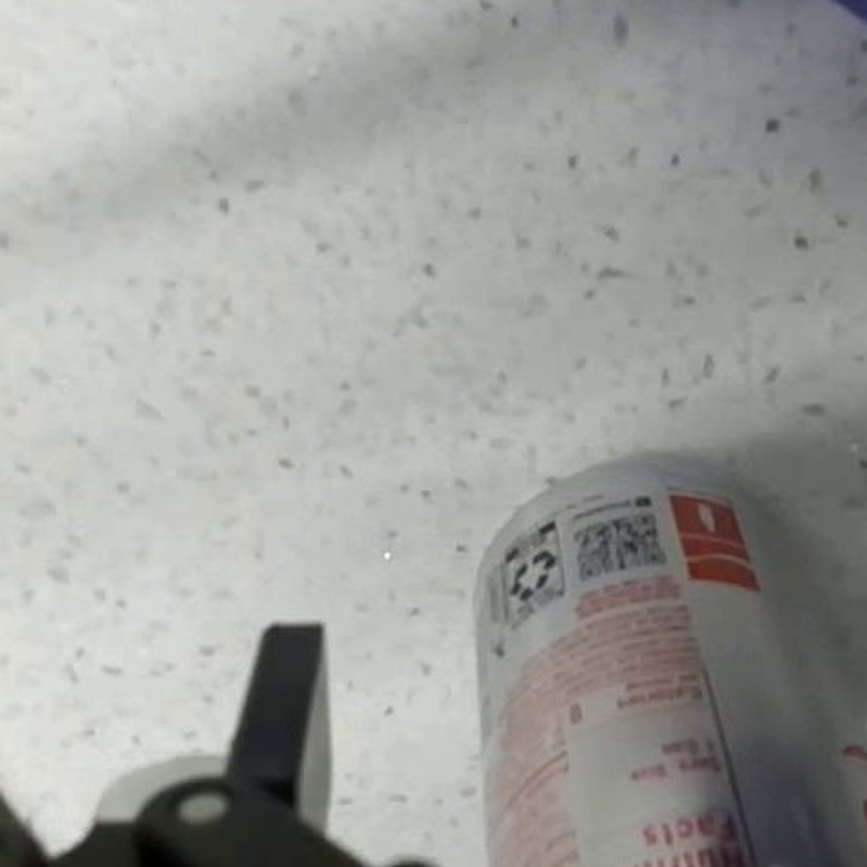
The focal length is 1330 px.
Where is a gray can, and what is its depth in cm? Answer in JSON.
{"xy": [619, 701], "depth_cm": 17.7}
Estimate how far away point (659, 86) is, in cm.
19.2
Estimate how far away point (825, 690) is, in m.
0.186
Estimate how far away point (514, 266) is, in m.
0.208
